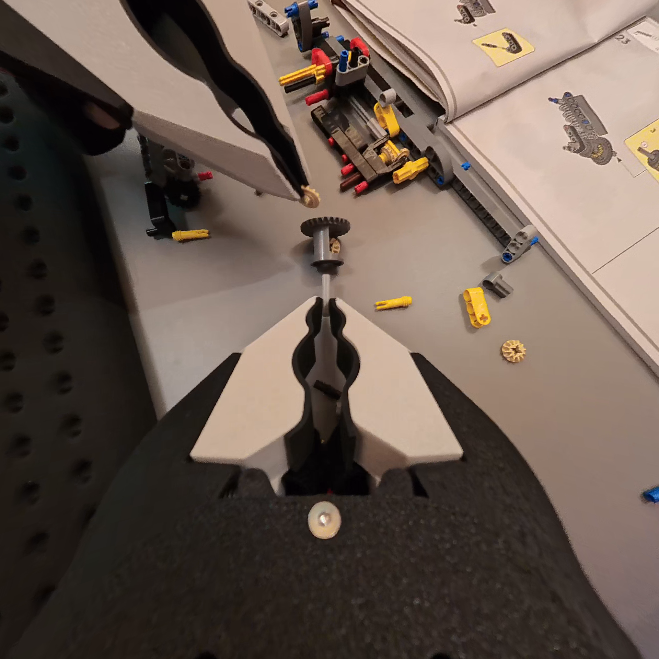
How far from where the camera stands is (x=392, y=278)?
0.170 metres

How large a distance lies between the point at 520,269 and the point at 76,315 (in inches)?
9.97

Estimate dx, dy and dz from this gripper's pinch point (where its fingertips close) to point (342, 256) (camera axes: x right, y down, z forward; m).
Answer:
(0.009, -0.031, 0.021)

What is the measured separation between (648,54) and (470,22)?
5.18 inches

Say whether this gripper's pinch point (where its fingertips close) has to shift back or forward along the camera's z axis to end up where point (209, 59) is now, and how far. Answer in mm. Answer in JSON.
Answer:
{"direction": "back", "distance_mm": 52}

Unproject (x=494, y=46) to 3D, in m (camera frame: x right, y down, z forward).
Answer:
(0.111, -0.191, 0.187)

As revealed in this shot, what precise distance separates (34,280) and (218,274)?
0.092 metres

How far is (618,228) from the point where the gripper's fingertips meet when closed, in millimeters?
188

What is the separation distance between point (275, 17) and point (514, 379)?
300 mm

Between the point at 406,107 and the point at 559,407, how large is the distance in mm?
212

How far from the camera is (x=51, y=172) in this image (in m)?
0.163

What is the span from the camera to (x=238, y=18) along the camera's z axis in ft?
0.315

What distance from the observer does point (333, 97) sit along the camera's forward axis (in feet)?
0.648

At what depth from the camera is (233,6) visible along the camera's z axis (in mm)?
95

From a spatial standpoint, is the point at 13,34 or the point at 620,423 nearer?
the point at 13,34

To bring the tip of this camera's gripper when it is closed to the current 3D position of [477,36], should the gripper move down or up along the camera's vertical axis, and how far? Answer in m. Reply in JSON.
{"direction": "up", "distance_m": 0.187}

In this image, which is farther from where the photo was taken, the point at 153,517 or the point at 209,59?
the point at 209,59

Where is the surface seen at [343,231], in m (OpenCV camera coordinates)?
(0.008, -0.056, 0.158)

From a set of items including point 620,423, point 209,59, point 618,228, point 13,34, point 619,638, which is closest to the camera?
point 619,638

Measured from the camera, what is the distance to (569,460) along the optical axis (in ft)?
0.481

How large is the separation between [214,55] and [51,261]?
135mm

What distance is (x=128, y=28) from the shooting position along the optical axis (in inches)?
3.19

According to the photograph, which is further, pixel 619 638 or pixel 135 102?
pixel 135 102

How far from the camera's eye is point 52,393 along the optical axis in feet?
0.441

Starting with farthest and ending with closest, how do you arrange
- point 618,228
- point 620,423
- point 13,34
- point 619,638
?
point 618,228
point 620,423
point 13,34
point 619,638

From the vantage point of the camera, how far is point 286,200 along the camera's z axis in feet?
0.595

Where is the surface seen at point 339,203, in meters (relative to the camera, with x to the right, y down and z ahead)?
(0.007, -0.083, 0.181)
